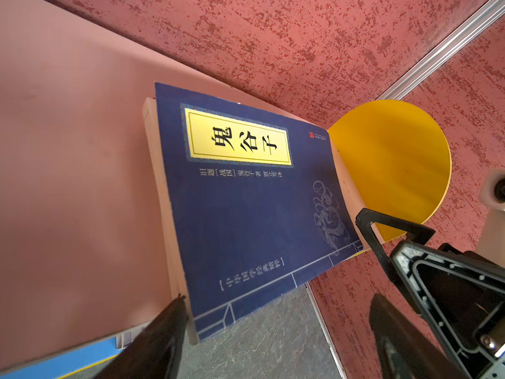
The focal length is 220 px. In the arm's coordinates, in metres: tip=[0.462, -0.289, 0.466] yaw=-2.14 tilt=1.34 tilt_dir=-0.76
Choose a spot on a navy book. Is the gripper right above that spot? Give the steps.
Navy book: pixel (260, 219)
Where the gripper would land: (243, 322)
Error right in the picture ≈ 0.001 m
Error up in the picture ≈ 0.055 m
Picture right, in the arm's axes = (cos(yaw), sin(yaw)) = (cos(-2.14), sin(-2.14)) = (-0.539, -0.842)
Picture up, in the arm's axes = (-sin(yaw), cos(yaw)) = (0.842, -0.539)
Move = error right × picture right + error up × picture up = 0.001 × (-0.539, -0.842) + 0.055 × (0.842, -0.539) = (0.046, -0.030) m
Target = tip + move = (0.462, -0.289) + (0.046, -0.030) = (0.508, -0.319) m
Distance to move = √(0.046² + (-0.030)²) = 0.055 m
Lined up (within 0.02 m)? 0.055 ≥ 0.02, so no
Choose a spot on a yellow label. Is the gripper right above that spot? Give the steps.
Yellow label: pixel (223, 138)
Where the gripper would land: (243, 322)
Error right in the picture ≈ -0.041 m
Error up in the picture ≈ 0.091 m
Picture right, in the arm's axes = (cos(yaw), sin(yaw)) = (cos(-2.14), sin(-2.14)) = (-0.539, -0.842)
Picture up, in the arm's axes = (-sin(yaw), cos(yaw)) = (0.842, -0.539)
Move = error right × picture right + error up × picture up = -0.041 × (-0.539, -0.842) + 0.091 × (0.842, -0.539) = (0.099, -0.015) m
Target = tip + move = (0.462, -0.289) + (0.099, -0.015) = (0.561, -0.304) m
Distance to move = √(0.099² + (-0.015)²) = 0.100 m
Lined up (within 0.02 m)? 0.100 ≥ 0.02, so no
